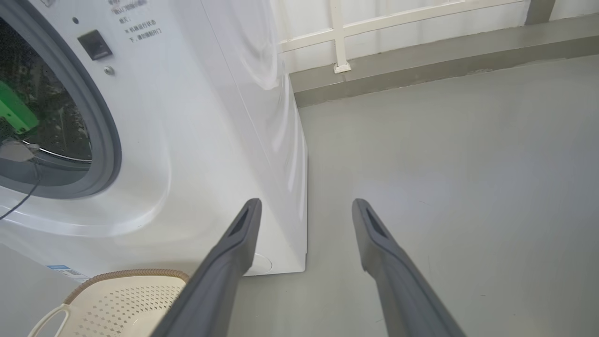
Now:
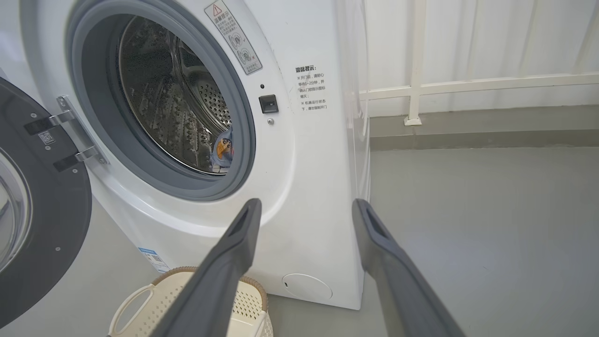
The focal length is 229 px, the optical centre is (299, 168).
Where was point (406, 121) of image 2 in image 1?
[335, 69]
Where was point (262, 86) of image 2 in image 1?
[75, 20]
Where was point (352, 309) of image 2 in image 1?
[295, 272]
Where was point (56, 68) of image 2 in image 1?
out of view
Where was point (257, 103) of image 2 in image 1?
[80, 47]
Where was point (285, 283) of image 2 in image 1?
hidden
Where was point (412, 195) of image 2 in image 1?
[349, 143]
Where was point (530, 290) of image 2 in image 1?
[461, 211]
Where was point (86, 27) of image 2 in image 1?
out of view
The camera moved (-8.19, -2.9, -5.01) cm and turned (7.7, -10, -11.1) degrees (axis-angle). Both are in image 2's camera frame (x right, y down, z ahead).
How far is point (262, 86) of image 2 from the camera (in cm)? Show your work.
Match in image 1: (75, 20)
Lens distortion: too large to triangulate
Estimated depth ≈ 27.0 cm
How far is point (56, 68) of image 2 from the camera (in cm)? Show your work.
Match in image 1: out of view, so can't triangulate
Estimated depth ≈ 34.3 cm
